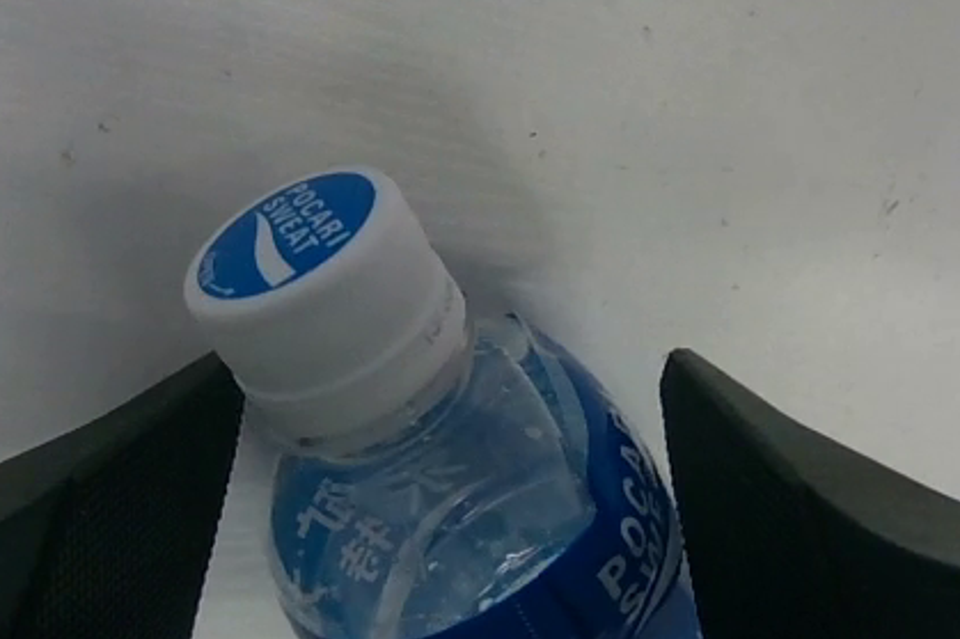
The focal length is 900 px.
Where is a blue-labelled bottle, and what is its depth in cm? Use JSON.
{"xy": [477, 550], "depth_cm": 11.3}
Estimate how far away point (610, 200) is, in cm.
16.0
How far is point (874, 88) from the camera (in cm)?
17.2
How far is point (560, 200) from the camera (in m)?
0.157
